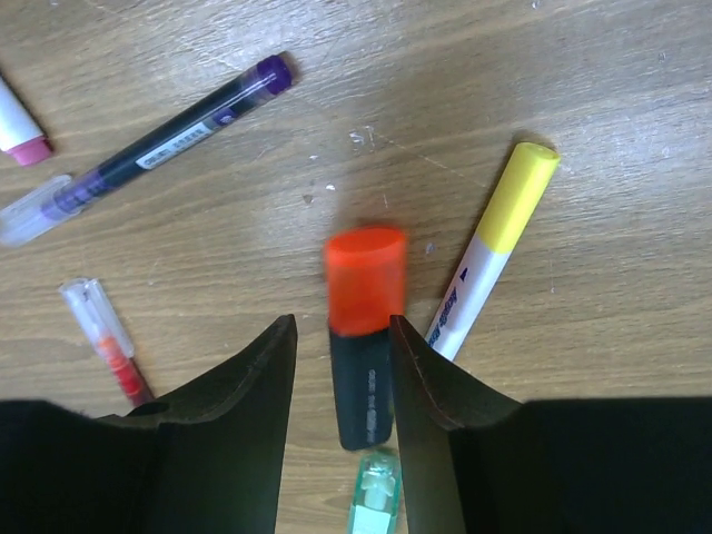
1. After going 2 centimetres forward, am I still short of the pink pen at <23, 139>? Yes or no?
yes
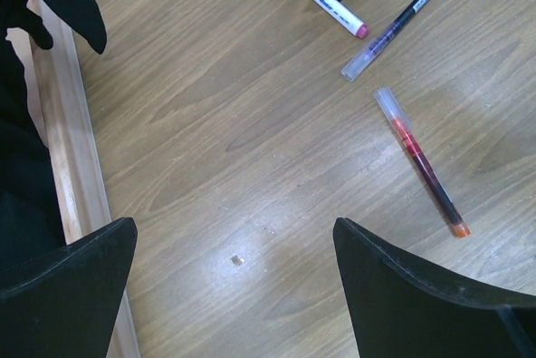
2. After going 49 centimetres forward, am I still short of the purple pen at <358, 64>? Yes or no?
no
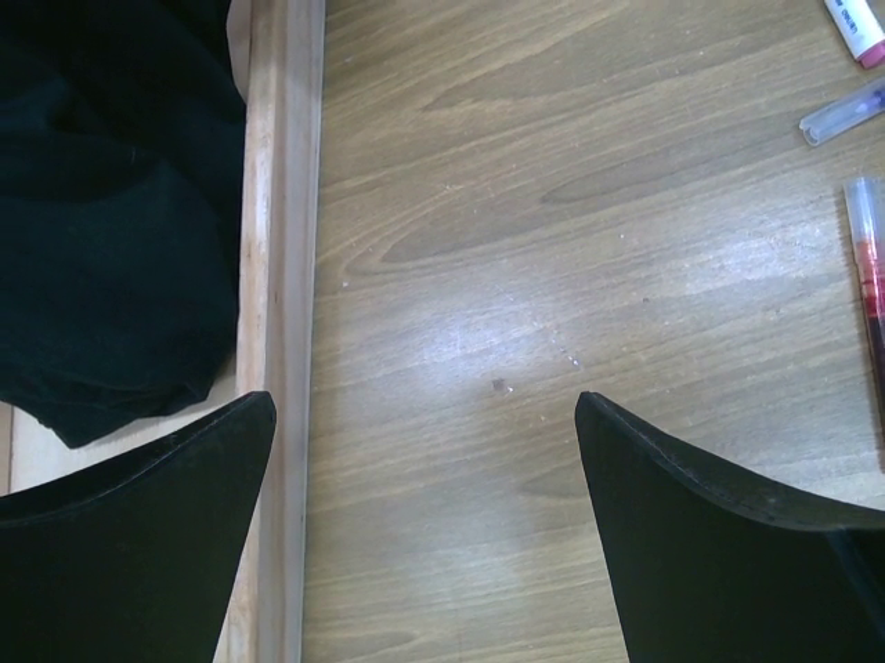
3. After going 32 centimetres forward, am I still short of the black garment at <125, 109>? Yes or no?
no
